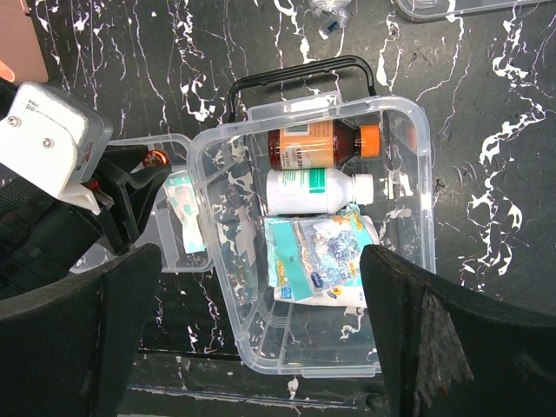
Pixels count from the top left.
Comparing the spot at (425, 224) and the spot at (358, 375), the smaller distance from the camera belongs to the spot at (425, 224).
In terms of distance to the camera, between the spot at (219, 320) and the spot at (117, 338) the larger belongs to the spot at (219, 320).
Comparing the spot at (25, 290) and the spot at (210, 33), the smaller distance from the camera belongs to the spot at (25, 290).
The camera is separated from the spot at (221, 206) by 27.8 centimetres.
